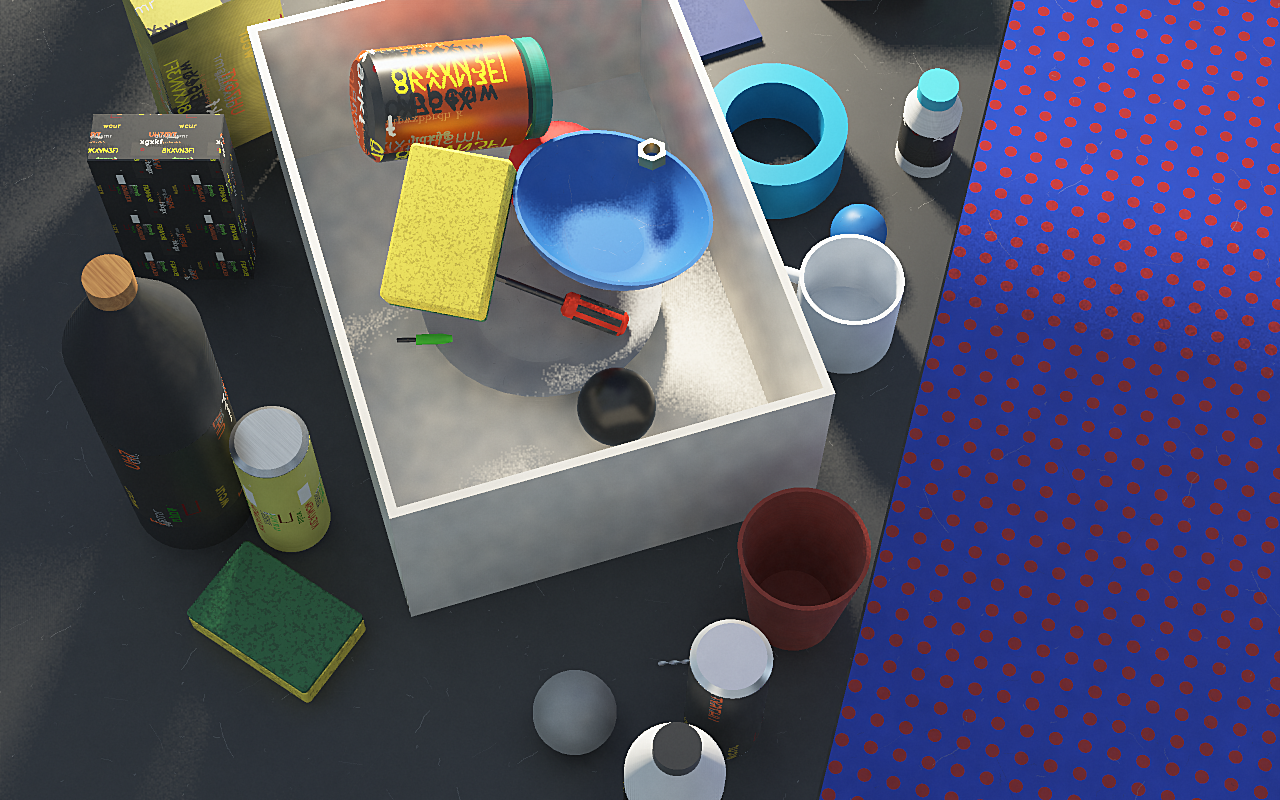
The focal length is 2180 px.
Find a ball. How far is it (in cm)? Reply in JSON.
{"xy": [616, 406], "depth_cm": 153.6}
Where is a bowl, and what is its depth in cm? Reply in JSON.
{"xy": [611, 211], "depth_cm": 157.7}
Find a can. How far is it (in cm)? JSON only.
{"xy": [280, 478], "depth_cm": 143.6}
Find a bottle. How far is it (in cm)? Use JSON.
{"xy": [156, 404], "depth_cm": 135.2}
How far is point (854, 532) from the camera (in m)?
1.457
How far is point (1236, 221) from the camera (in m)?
2.645
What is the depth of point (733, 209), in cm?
154.0
